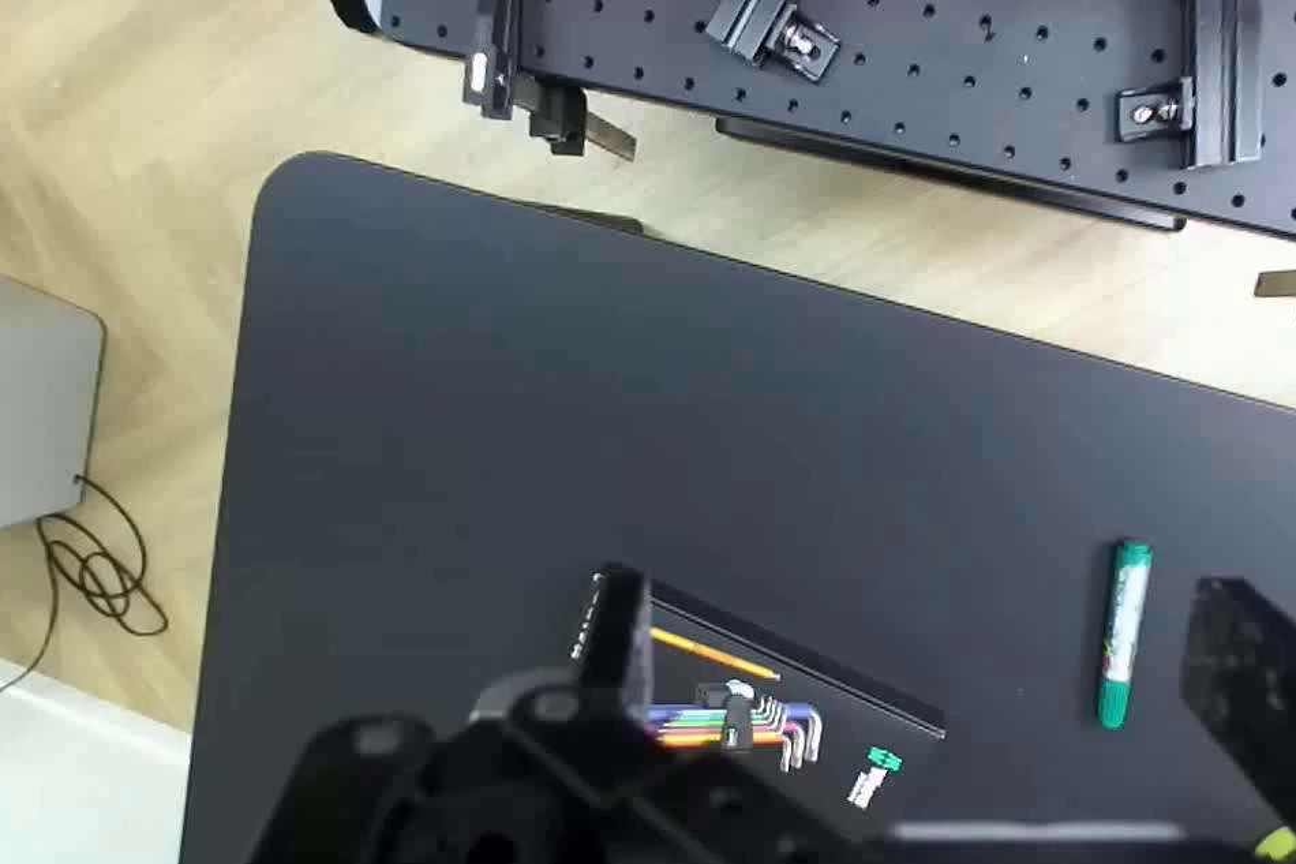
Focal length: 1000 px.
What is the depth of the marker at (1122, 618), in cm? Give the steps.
True size ~ 12.3 cm
Endpoints: (1104, 727), (1136, 540)
Apparent size = sqrt((1136 - 1104)**2 + (727 - 540)**2) = 190 px
Distance = focal length * true size / apparent size = 1000 * 12.3 / 190 = 64.7 cm
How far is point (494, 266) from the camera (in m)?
0.646
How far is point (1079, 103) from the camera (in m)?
0.541
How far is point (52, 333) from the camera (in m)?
1.610
